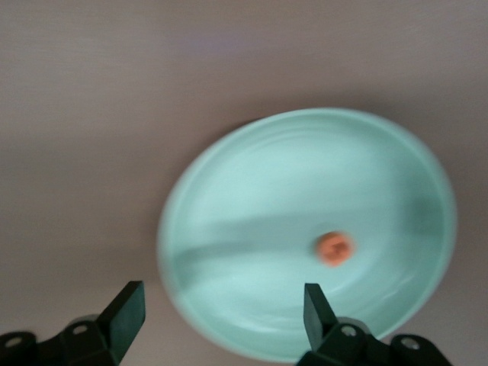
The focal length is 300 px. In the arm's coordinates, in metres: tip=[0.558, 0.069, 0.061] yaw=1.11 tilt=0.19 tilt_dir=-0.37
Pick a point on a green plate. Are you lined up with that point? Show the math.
Green plate: pixel (297, 175)
Going straight down, the gripper lands at: (228, 239)
Gap right in the picture ≈ 0.050 m
Gap up in the picture ≈ 0.048 m
Picture right, in the arm's axes = (cos(yaw), sin(yaw)) = (cos(1.11), sin(1.11)) = (0.445, 0.896)
Picture up, in the arm's axes = (-sin(yaw), cos(yaw)) = (-0.896, 0.445)
Move = gap right × picture right + gap up × picture up = 0.050 × (0.445, 0.896) + 0.048 × (-0.896, 0.445) = (-0.021, 0.066) m
Goal = tip + move = (0.558, 0.069) + (-0.021, 0.066) = (0.537, 0.135) m
Distance to move = √((-0.021)² + 0.066²) = 0.069 m
Lined up (within 0.02 m)? 0.069 ≥ 0.02, so no
